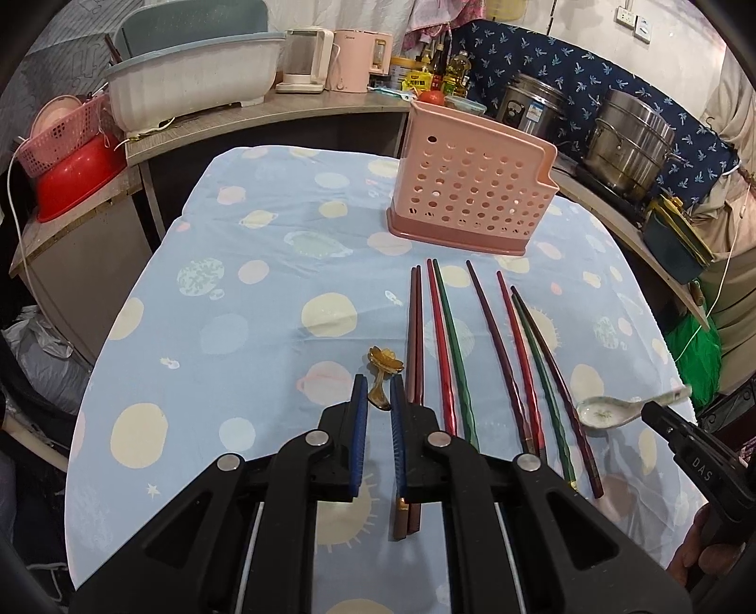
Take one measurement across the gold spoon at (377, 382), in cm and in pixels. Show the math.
Real span ≈ 4.2 cm
Endpoints: (371, 403), (389, 349)
Span in pixels = √((389 - 371)² + (403 - 349)²) = 57 px
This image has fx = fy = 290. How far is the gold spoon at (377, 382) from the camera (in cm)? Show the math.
Distance = focal length × real span / span in pixels = 290 × 4.2 / 57 = 21.4 cm
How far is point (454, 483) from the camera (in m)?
0.060
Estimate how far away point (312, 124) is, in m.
0.680
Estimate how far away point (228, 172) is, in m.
0.358
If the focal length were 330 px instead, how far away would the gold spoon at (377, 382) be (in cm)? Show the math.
Distance = focal length × real span / span in pixels = 330 × 4.2 / 57 = 24.3 cm
